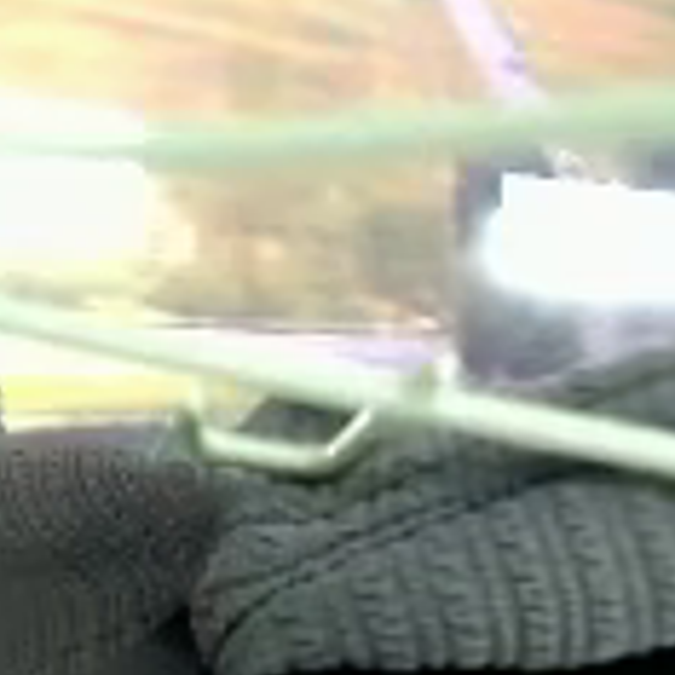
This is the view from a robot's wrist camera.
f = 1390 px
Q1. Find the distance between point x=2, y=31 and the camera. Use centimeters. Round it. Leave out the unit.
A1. 41

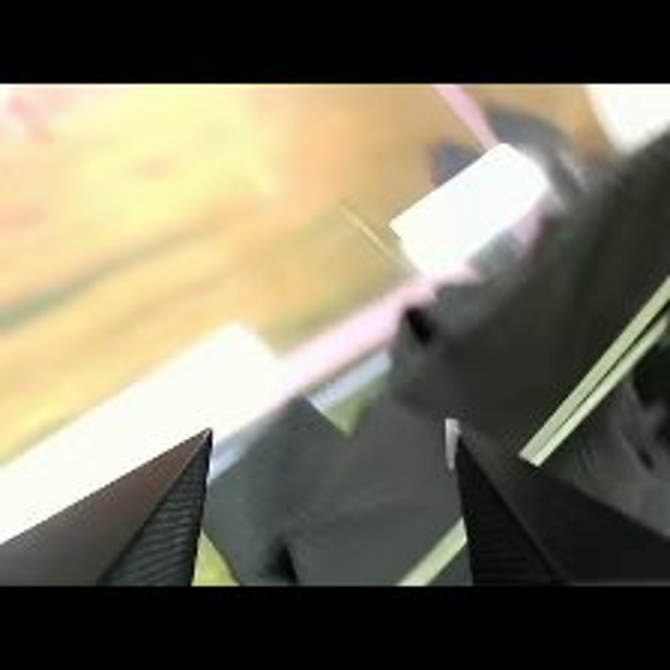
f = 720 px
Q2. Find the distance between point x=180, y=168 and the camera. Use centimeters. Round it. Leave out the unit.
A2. 55

